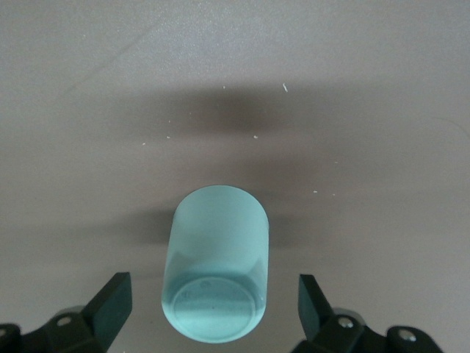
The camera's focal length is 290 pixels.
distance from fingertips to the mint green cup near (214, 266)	0.025 metres
